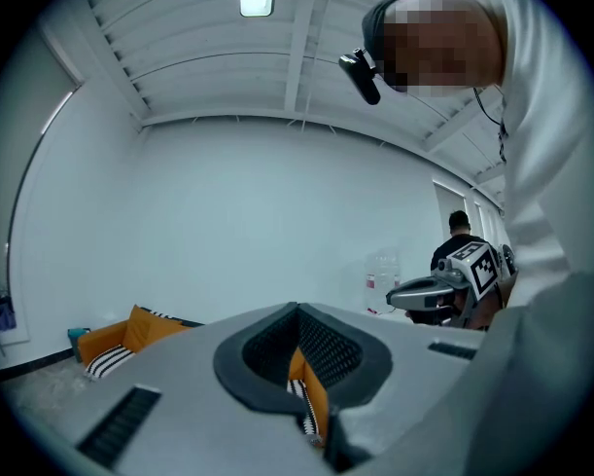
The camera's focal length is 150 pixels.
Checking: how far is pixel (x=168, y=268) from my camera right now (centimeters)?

104.2 cm.

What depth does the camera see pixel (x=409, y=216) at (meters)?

1.488 m.

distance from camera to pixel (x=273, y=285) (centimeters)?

115.6 cm.

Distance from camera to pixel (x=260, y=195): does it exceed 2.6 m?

Nope.

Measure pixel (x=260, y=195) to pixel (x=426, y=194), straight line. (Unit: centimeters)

218.0 cm.

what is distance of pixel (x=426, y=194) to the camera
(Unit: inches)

63.5 in.

